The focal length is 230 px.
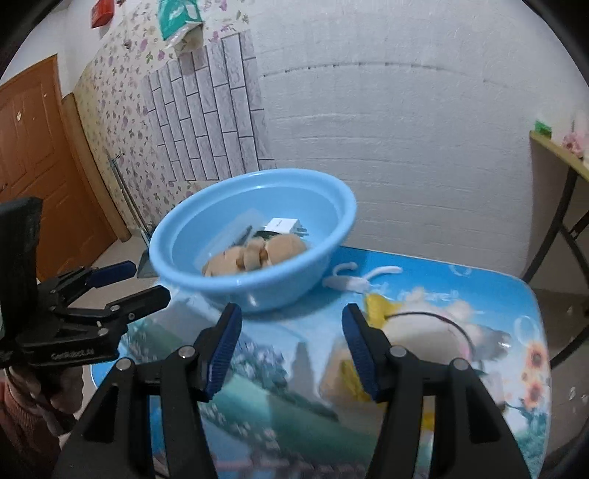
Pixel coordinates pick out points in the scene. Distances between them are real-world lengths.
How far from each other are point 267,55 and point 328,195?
1.903 feet

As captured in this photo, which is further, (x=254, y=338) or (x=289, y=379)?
(x=254, y=338)

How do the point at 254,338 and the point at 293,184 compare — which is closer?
the point at 254,338

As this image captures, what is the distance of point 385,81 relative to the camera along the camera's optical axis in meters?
0.45

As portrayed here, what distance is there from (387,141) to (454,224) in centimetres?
37.0

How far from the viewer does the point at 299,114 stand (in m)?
0.62

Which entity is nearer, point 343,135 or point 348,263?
point 348,263

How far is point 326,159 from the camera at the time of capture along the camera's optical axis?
688 millimetres

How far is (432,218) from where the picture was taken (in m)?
0.66

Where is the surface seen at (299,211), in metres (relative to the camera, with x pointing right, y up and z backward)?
(0.011, 0.056, -0.341)

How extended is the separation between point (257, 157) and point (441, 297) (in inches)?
29.30

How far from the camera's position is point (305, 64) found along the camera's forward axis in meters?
0.50

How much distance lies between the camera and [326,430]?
141mm

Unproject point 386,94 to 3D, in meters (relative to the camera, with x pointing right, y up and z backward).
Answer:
(0.260, 0.426, -0.480)

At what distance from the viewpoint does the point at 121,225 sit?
155.0cm

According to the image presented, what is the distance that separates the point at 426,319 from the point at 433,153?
2.050 feet

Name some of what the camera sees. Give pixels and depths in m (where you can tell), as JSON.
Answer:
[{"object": "white cable", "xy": [349, 282]}, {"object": "pale plush toy", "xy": [426, 328], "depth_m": 0.109}]

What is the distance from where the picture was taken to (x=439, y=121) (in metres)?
0.46
